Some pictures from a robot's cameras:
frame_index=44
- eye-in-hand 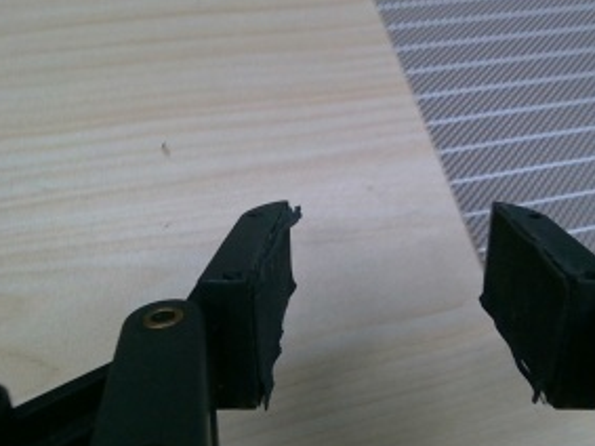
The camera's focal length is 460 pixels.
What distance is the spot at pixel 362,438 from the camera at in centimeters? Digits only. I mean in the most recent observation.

11.8

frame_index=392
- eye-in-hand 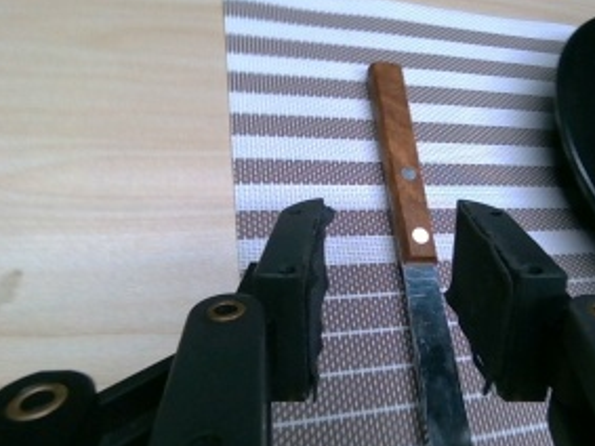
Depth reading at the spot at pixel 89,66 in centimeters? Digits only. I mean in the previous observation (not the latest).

17.9

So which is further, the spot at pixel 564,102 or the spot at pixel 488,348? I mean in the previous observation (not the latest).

spot at pixel 564,102

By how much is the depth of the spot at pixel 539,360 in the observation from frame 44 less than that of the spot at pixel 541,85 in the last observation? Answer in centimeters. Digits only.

15.3

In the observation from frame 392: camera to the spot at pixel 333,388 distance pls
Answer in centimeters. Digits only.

14.5

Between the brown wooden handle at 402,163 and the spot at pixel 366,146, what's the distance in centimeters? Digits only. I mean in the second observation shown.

1.9

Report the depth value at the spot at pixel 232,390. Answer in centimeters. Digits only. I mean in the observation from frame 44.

7.9

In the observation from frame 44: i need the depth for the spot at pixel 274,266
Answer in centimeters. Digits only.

8.8

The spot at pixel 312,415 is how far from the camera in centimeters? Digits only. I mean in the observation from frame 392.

14.0

